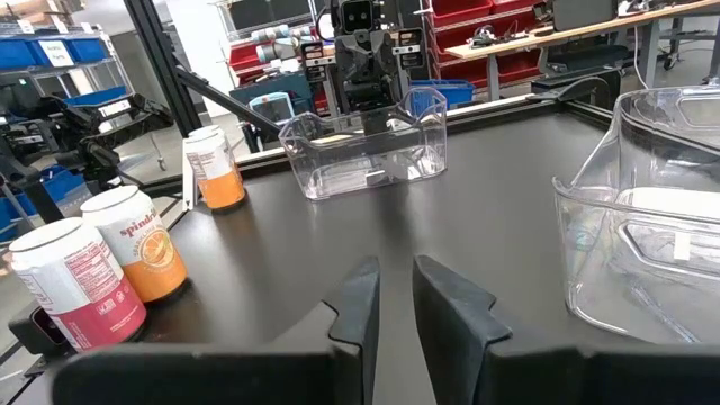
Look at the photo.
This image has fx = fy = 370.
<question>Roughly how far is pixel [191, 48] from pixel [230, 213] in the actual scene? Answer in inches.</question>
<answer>I get 177.0 inches.</answer>
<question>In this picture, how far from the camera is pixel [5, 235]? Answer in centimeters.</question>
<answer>Estimated at 343.6 centimeters.</answer>
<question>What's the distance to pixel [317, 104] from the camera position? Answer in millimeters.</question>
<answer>About 2923 millimeters from the camera.</answer>
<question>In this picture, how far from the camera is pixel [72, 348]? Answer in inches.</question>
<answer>It's about 14.7 inches away.</answer>
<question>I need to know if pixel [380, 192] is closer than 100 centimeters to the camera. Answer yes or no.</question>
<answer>yes</answer>
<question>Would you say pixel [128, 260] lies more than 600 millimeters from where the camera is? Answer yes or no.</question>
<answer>no</answer>
